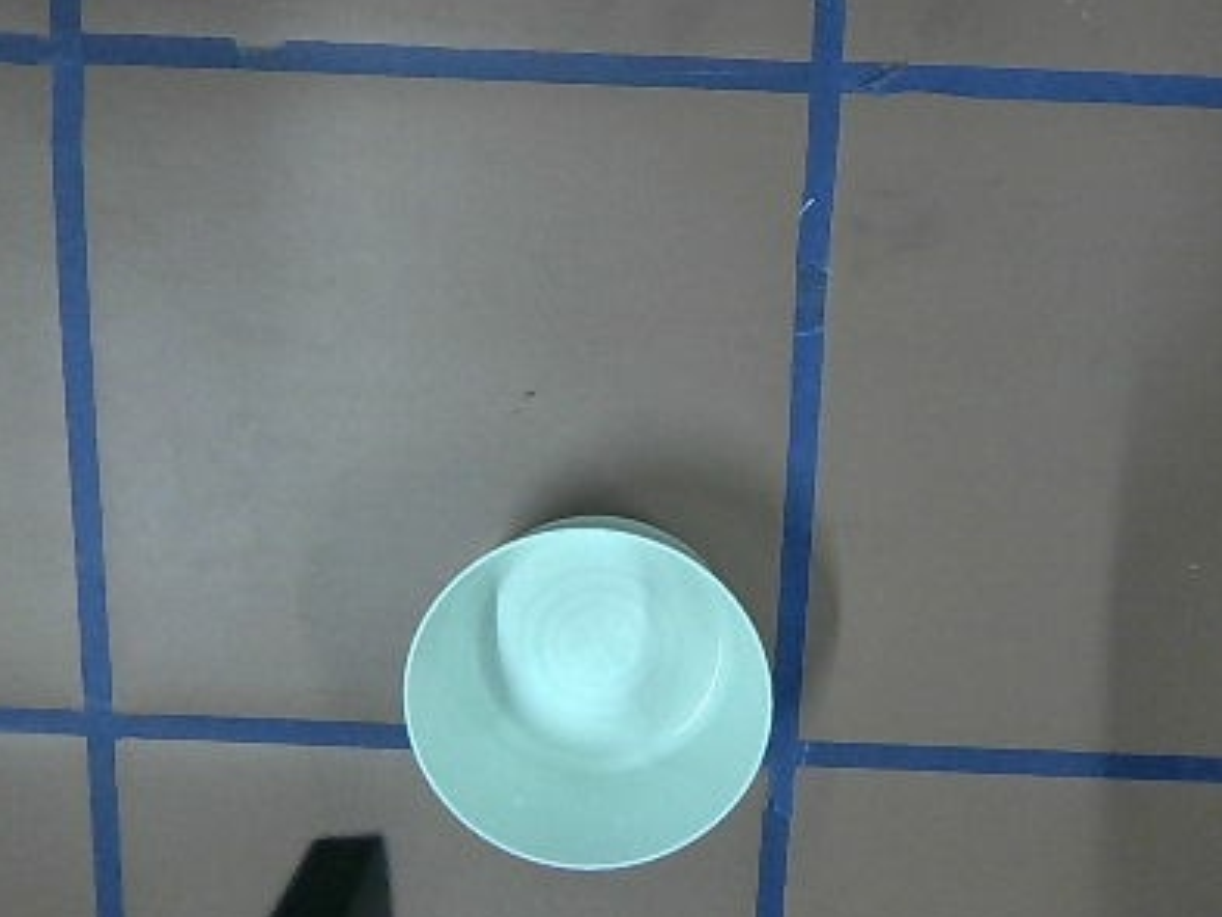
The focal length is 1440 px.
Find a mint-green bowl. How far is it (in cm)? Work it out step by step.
Position in the image: (592, 691)
Opposite edges: (509, 541), (666, 855)
Span in pixels = sqrt((666 - 509)**2 + (855 - 541)**2) = 351 px
Physical span ~ 11.8 cm
Distance = focal length * physical span / span in pixels = 1440 * 11.8 / 351 = 48.4 cm
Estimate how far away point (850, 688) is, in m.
0.512
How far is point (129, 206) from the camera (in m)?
0.477
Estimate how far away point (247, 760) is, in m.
0.521
